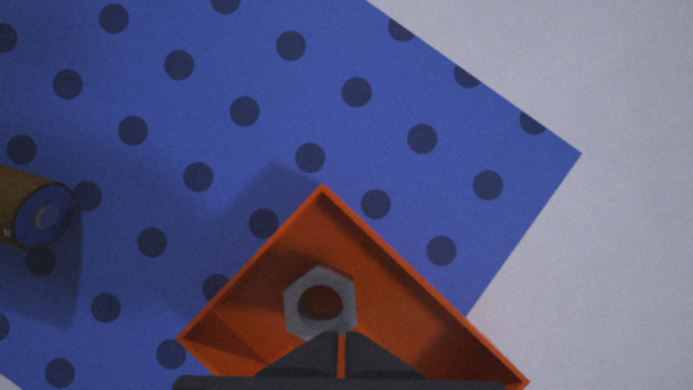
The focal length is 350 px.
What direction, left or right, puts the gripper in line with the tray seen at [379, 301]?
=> right
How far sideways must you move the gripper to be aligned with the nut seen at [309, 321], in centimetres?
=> left 1.5 cm
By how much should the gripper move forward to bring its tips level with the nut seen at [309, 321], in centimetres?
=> 1.2 cm
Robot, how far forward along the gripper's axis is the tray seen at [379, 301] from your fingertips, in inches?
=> 0.9 in
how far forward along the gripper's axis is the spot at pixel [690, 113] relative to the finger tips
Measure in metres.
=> 0.026 m
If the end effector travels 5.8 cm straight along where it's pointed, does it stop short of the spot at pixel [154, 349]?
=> no
